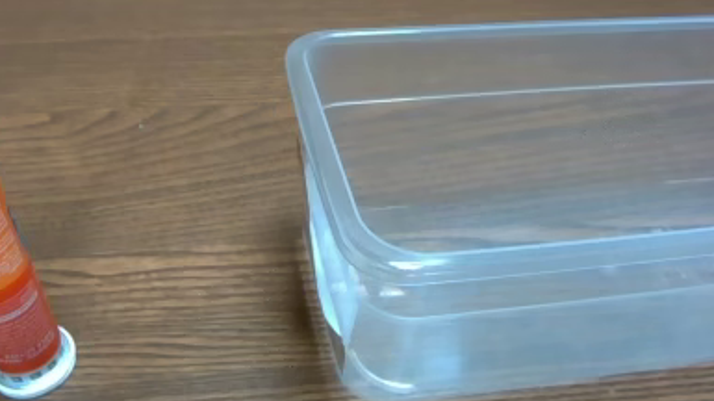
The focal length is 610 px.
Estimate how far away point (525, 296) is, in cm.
19.5
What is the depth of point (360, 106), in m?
0.268
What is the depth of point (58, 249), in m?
0.292
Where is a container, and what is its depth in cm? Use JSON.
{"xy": [588, 223], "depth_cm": 32.3}
